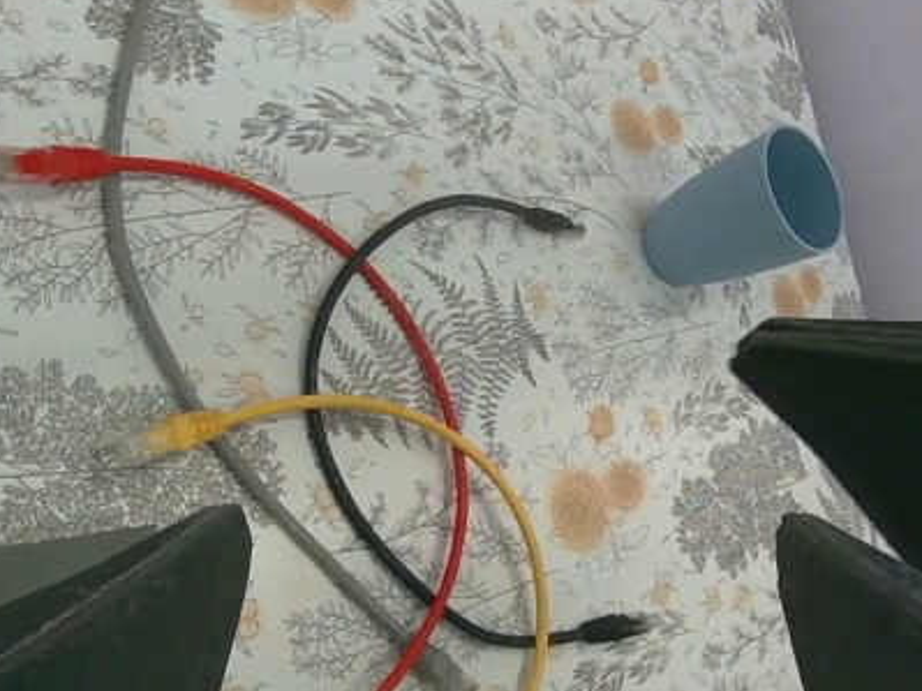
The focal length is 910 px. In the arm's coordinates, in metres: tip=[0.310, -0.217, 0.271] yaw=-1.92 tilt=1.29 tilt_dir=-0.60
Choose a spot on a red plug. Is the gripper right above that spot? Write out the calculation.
Red plug: at (56, 165)
Spot straight below the gripper: (70, 630)
Offset right in the picture ≈ -0.038 m
Offset up in the picture ≈ 0.167 m
Picture right, in the arm's axes = (cos(yaw), sin(yaw)) = (cos(-1.92), sin(-1.92)) = (-0.342, -0.940)
Picture up, in the arm's axes = (-sin(yaw), cos(yaw)) = (0.940, -0.342)
Move = offset right × picture right + offset up × picture up = -0.038 × (-0.342, -0.940) + 0.167 × (0.940, -0.342) = (0.170, -0.021) m
Target = tip + move = (0.310, -0.217) + (0.170, -0.021) = (0.480, -0.238) m
Length of the move = √(0.170² + (-0.021)²) = 0.171 m
Lined up (within 0.02 m)? 0.171 ≥ 0.02, so no
